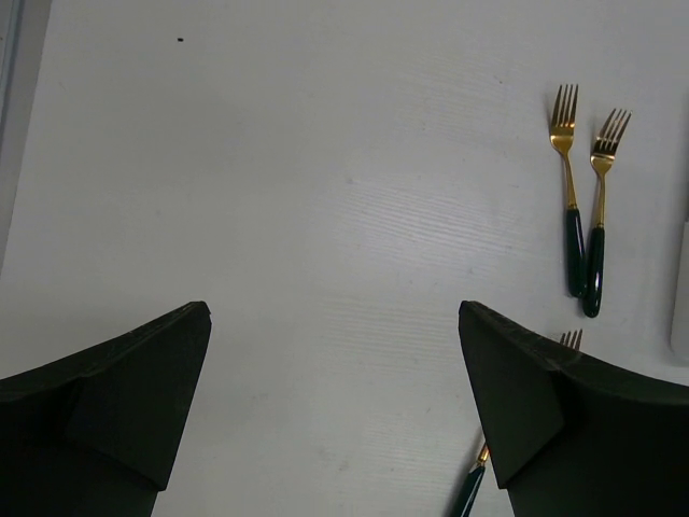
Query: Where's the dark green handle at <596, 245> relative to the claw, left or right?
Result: Should be right.
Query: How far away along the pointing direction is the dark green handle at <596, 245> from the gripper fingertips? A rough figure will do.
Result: Close to 17 cm.
